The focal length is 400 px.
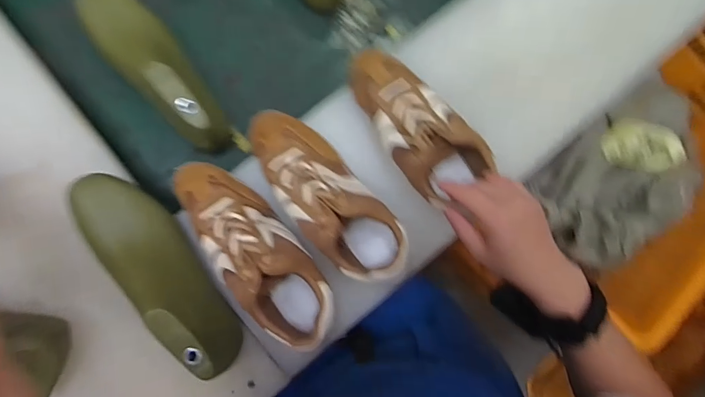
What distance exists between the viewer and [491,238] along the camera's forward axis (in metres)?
0.360

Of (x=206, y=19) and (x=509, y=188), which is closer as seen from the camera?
(x=509, y=188)

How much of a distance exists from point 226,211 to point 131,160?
0.610ft

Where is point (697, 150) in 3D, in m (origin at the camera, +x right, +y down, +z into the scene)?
(0.762, -0.107, 0.894)

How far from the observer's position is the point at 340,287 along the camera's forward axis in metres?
0.503

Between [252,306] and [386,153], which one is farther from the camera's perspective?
[386,153]

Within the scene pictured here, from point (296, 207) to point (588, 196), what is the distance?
558 mm

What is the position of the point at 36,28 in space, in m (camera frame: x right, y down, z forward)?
(-0.438, -0.236, 0.561)

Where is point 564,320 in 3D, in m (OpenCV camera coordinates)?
(0.186, 0.107, 0.356)

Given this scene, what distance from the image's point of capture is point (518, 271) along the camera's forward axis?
1.159ft

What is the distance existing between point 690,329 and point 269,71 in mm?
1296

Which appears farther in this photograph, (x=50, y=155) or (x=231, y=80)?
(x=231, y=80)

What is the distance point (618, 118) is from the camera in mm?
881

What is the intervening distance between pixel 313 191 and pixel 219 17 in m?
0.327

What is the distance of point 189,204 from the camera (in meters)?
0.462

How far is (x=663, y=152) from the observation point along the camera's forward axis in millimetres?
850

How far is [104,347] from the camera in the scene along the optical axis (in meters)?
0.492

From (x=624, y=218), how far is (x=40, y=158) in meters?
0.941

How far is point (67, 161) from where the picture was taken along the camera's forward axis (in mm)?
497

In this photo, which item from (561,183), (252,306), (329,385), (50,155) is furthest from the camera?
(561,183)

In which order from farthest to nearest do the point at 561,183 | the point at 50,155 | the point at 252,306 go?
the point at 561,183, the point at 50,155, the point at 252,306

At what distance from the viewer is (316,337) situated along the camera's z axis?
1.388 feet

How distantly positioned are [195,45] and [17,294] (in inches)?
15.41
